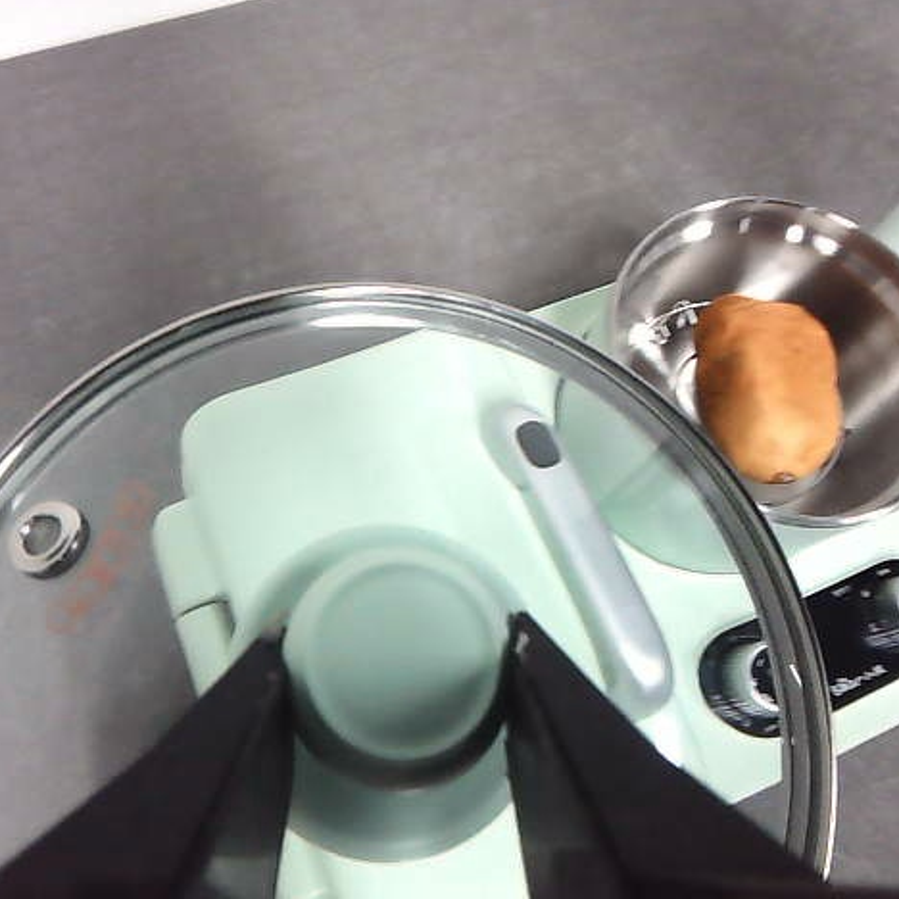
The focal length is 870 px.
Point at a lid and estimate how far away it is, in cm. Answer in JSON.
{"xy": [348, 467], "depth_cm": 21.5}
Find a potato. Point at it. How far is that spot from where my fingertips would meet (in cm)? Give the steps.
Where the fingertips would meet: pixel (405, 648), depth ≈ 12.3 cm
Potato: pixel (765, 360), depth ≈ 37.8 cm
Forward = object depth − fingertip depth = 37.8 − 12.3 = 25.5 cm
Right of the fingertips ≈ 15.7 cm
Down from the fingertips ≈ -6.4 cm
Total distance = √(forward² + right² + down²) = √(25.5² + 15.7² + (-6.4)²) = 30.6 cm
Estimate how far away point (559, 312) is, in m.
0.474
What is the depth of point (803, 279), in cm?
42.3
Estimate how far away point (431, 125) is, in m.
0.585
